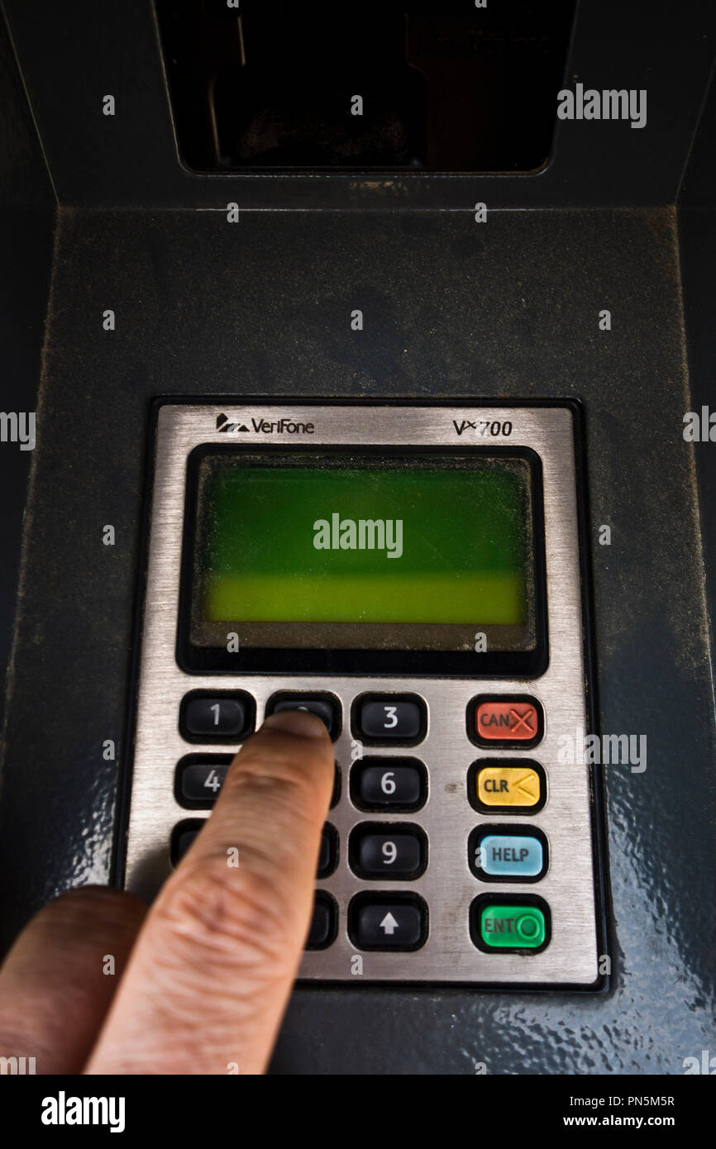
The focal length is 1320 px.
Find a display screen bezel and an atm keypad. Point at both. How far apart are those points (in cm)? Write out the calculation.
Display screen bezel: at (360, 656), depth ≈ 30.9 cm
Atm keypad: at (399, 798), depth ≈ 30.1 cm
Offset in the image plane ≈ 3.3 cm
Depth offset = 30.9 − 30.1 = 0.8 cm
Straight-line distance = √(offset in the image plane² + depth offset²) = √(3.3² + 0.8²) = 3.4 cm
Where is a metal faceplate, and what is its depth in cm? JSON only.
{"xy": [438, 697], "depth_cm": 30.7}
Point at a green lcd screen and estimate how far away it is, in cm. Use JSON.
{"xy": [365, 551], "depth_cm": 31.4}
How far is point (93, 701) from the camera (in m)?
0.310
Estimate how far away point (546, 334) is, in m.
0.331
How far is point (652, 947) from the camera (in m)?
0.299
